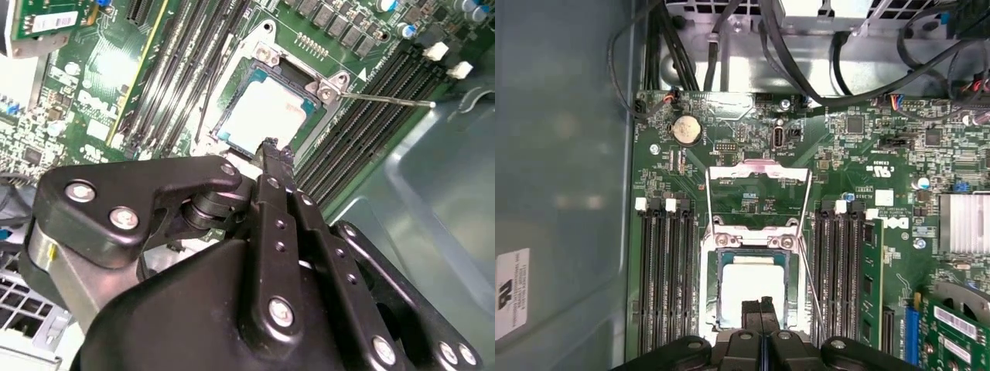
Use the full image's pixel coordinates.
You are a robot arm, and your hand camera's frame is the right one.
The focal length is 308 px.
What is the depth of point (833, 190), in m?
0.224
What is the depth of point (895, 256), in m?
0.222
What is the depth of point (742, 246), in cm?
21.8
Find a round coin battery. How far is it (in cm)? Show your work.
Position in the image: (688, 130)
Edge pixels: (676, 119), (698, 141)
Span in the image = sqrt((698 - 676)^2 + (141 - 119)^2) = 31 px
Real span: about 2.2 cm
Depth = focal length * real span / span in the image = 308 * 2.2 / 31 = 21.9 cm
